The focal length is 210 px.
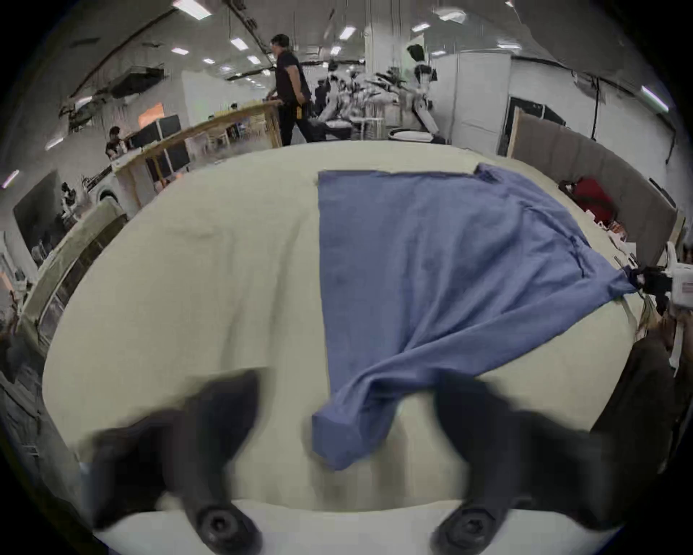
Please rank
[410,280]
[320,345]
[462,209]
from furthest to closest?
1. [462,209]
2. [410,280]
3. [320,345]

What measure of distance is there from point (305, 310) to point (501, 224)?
0.337 metres

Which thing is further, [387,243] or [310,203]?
[310,203]

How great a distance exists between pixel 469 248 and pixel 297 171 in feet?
1.528

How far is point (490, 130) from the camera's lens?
5.990 ft

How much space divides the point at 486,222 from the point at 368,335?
27.7cm

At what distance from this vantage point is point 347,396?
130mm

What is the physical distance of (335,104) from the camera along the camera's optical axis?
266.4 centimetres

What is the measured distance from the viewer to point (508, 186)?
39.2 cm

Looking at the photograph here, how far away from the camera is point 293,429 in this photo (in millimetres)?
118

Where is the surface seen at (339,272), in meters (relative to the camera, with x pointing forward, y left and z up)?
(0.219, 0.008, 0.006)

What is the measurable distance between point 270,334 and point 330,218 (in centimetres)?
19.3

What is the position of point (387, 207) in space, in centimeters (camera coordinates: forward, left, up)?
(31.4, -6.5, 11.4)

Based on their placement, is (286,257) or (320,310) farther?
(286,257)

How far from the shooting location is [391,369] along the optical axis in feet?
0.469

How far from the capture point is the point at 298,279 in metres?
0.215

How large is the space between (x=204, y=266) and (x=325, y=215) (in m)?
0.192

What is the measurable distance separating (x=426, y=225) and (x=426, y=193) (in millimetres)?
117

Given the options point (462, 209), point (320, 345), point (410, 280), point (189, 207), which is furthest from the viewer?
point (189, 207)

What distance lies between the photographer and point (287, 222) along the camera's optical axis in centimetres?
30.0

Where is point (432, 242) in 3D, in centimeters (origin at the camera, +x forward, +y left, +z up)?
(25.0, -11.1, 4.7)

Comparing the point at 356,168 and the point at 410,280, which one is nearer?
the point at 410,280

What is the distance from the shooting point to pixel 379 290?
0.201 m
